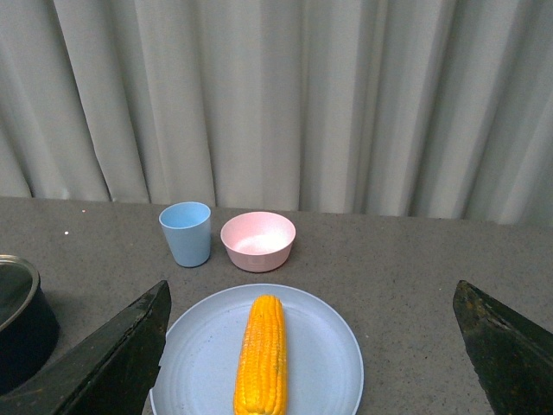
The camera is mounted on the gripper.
### Compute the depth of the corn at (261, 354) in camera coordinates. Use cm.
It's about 34.9 centimetres away.

### Estimate, in the real 3D scene, the distance from pixel (98, 394) to the corn at (261, 354). Use cm.
Best guess: 30.4 centimetres.

### From where the camera stands, is pixel (359, 296) or pixel (281, 313) closer?
Pixel (281, 313), it seems.

### Farther one, pixel (11, 239) or pixel (110, 305)?
I'd go with pixel (11, 239).

### What's the depth of pixel (365, 252) in this frame, in cm?
Somewhere near 58.2 centimetres.

### Camera-to-pixel (235, 60) range, in cm?
Approximately 56.0 centimetres.

